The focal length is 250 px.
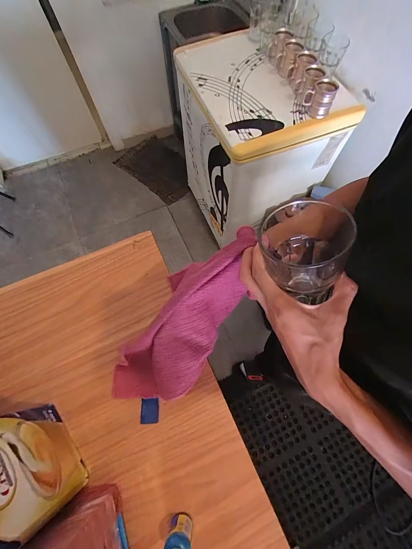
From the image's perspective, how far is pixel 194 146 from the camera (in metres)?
1.245

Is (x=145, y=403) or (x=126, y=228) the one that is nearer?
(x=145, y=403)

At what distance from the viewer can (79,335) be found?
41.7 cm

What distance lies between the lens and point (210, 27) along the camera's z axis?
56.55 inches

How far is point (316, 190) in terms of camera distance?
1178 mm

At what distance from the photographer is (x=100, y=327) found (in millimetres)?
420

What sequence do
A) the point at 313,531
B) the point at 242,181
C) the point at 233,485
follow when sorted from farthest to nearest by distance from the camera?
the point at 313,531 > the point at 242,181 > the point at 233,485

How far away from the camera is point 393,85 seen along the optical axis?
0.833 metres

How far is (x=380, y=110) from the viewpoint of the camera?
87.7 centimetres

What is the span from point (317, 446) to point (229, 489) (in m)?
1.114

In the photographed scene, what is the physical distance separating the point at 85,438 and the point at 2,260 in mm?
1565

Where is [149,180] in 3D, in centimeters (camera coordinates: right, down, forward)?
(-41.5, -70.3, 184.0)

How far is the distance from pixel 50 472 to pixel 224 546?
0.770 feet

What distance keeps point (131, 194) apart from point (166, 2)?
1.044 m

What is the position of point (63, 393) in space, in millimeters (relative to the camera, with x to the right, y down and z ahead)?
(-213, 179, 385)

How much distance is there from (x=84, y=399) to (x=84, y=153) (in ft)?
6.839

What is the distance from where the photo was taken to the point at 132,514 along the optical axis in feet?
1.103

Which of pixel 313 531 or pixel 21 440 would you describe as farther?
pixel 313 531

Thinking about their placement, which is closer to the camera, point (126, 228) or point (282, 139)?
point (282, 139)

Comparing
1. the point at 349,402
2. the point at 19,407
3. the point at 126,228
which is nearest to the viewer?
the point at 349,402

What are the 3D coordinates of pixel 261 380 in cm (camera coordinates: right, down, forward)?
(28.0, 52.9, 125.6)

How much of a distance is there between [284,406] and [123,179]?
1752 mm

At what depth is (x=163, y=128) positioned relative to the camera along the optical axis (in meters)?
1.954
